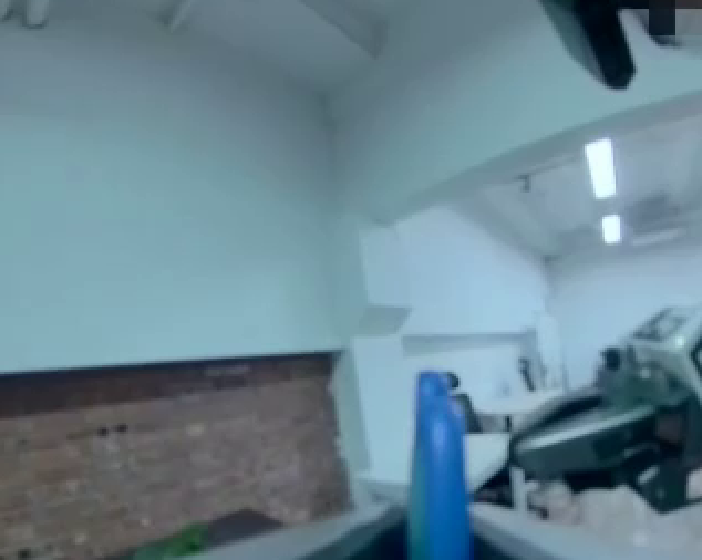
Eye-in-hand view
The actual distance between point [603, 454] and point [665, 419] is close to 2 inches.
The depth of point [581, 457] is 6 inches.
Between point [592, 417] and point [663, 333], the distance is 4 inches.
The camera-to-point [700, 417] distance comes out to 5 inches.
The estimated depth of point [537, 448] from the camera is 7 inches.
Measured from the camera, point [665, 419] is 6 inches away.
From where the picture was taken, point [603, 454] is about 6 inches away.
